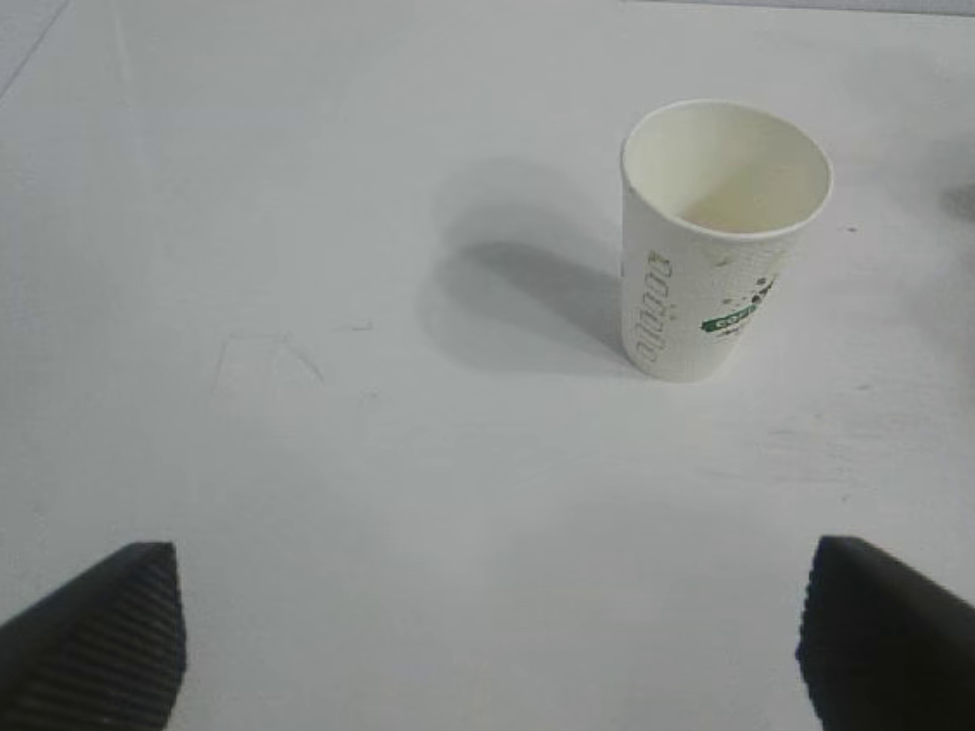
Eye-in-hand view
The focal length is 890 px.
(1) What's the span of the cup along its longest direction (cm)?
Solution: ~12.1cm
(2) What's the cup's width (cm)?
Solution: ~7.3cm
